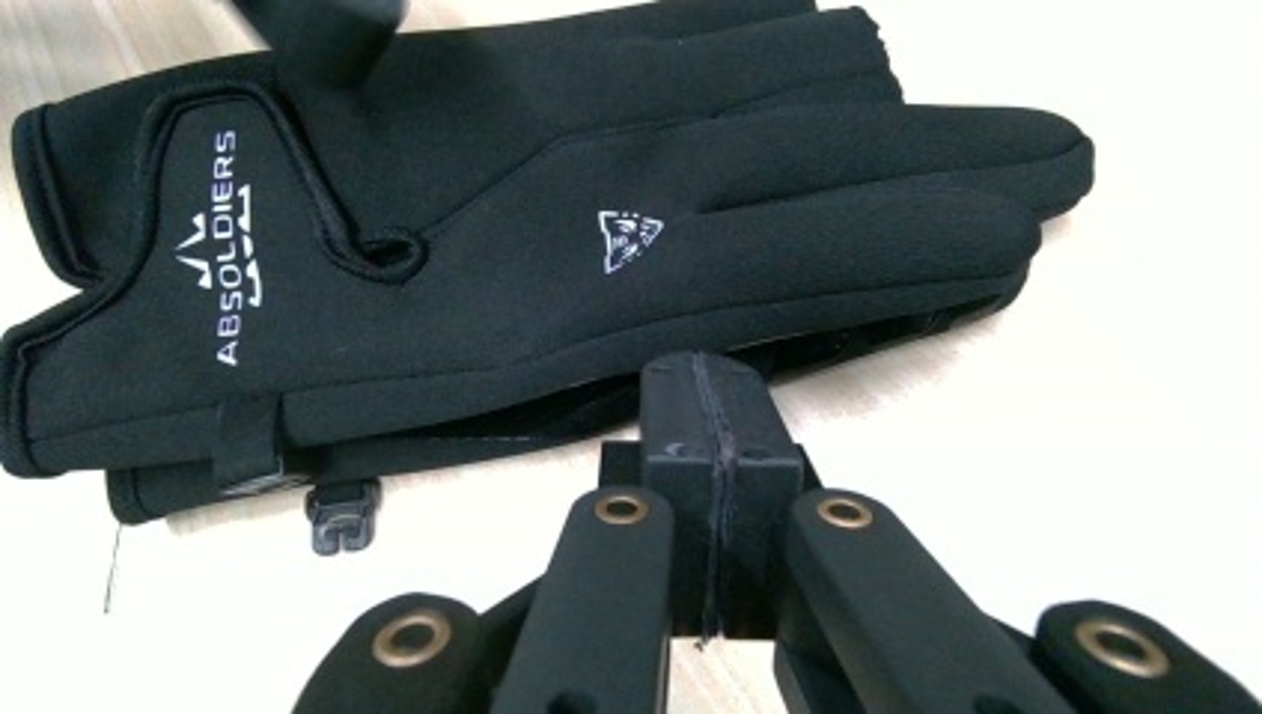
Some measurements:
> To drag the small black clip at (x=343, y=504) away from the centre of the photo, which way should it be pulled, right or left?
A. left
B. right
A
> Suppose the photo fades out column by column, beginning on the right. Is the small black clip at (x=343, y=504) gone before the middle of the picture?
A. yes
B. no
B
> Turn the image upside down: which of the glove at (x=397, y=316) or the small black clip at (x=343, y=504) would now appear higher?
A. the small black clip
B. the glove
A
> Which half, bottom or top, does the glove at (x=397, y=316) occupy after the frame is given a three-quarter turn anticlockwise?
A. bottom
B. top
B
> Want the glove at (x=397, y=316) closer to the image centre? Push it from which side, left or right?
A. left
B. right
A
